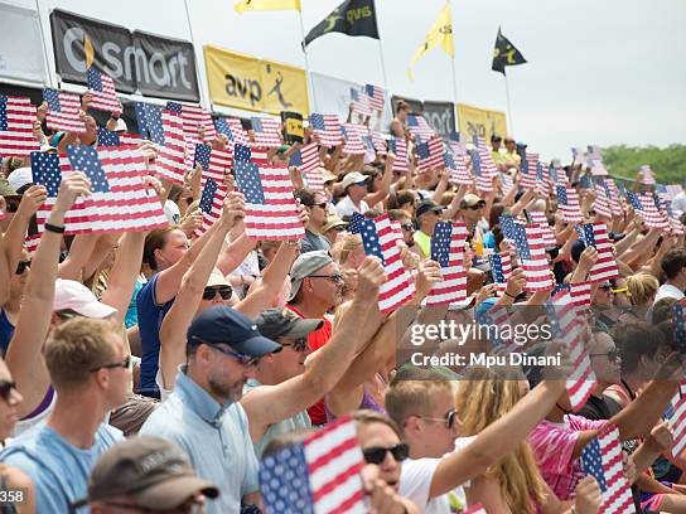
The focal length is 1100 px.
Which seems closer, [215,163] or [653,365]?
[653,365]

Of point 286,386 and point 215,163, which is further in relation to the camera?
point 215,163

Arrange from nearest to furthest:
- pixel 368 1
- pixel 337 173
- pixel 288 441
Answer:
pixel 288 441 < pixel 337 173 < pixel 368 1

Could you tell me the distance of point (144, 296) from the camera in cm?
629

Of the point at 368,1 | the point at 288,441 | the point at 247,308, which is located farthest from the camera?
the point at 368,1

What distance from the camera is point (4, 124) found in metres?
9.27

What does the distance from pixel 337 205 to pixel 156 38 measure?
5.74m

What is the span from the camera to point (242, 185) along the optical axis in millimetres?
7167

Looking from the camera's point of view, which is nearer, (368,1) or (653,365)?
(653,365)

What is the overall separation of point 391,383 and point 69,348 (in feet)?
4.93

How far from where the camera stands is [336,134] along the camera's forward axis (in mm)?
16094

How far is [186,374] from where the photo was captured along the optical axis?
435 centimetres

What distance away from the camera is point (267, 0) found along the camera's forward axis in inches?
763

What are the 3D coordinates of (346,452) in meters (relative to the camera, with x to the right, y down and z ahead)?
(0.01, 0.55, 3.10)

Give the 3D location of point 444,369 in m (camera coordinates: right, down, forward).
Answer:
(0.49, 0.55, 5.37)

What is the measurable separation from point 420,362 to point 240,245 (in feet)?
7.94

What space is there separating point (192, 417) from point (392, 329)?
1.76 meters

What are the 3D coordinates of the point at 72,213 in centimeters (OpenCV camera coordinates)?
(-149, -24, 602)

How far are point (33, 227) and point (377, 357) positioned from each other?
10.5 feet

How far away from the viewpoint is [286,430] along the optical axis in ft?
16.6

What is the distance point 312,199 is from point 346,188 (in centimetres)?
343

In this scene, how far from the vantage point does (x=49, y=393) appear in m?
4.70

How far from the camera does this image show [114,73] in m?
16.1
